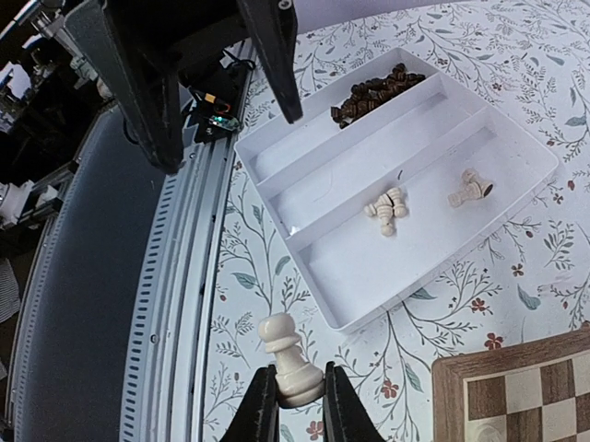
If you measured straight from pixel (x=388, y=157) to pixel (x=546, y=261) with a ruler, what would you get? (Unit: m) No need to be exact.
approx 0.20 m
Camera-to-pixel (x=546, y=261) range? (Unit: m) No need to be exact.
Roughly 0.22 m from the viewpoint.
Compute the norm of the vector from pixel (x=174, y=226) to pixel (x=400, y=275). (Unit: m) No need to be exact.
About 0.30 m.
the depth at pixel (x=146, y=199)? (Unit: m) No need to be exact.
It's about 0.47 m away.
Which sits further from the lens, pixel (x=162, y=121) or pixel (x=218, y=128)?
Pixel (x=218, y=128).
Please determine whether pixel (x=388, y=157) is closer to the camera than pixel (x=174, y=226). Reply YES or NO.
YES
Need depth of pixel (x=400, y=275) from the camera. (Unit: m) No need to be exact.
Somewhere near 0.27 m.
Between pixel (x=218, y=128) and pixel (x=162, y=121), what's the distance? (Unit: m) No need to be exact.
They're about 0.38 m apart.
